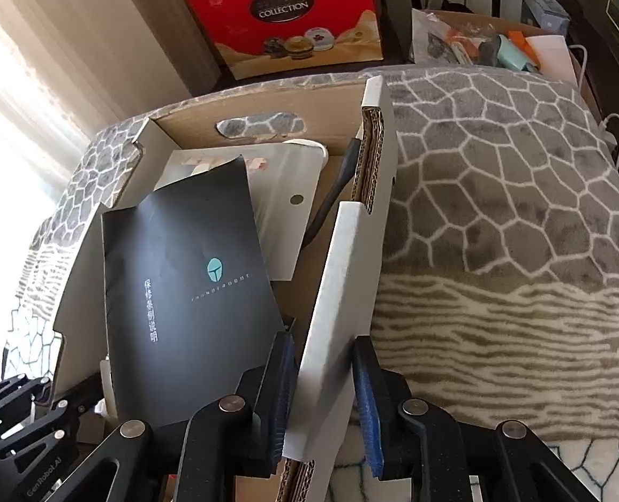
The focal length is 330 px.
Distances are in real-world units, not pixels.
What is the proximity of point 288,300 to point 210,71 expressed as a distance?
72.1 centimetres

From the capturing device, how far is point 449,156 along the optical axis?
210 mm

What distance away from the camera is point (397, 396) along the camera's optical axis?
80 mm

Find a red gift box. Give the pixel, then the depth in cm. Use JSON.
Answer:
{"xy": [287, 19], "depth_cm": 50.2}

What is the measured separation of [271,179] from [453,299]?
0.412 feet

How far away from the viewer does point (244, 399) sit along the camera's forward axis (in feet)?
0.26

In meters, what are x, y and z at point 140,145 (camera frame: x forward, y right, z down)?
(0.210, -0.124, -0.077)

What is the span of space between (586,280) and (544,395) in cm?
7.5

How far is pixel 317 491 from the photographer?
0.10 m

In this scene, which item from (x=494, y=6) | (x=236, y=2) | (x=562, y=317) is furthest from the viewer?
(x=494, y=6)

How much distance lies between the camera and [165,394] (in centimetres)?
13.6

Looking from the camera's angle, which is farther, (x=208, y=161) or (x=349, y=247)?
(x=208, y=161)

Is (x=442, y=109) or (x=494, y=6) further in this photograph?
(x=494, y=6)

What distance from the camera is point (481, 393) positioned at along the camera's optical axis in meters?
0.14

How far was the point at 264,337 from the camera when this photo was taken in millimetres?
136

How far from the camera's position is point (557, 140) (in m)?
0.19

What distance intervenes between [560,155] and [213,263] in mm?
247

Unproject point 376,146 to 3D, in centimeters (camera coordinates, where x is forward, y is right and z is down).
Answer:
(13.9, 2.9, -4.6)
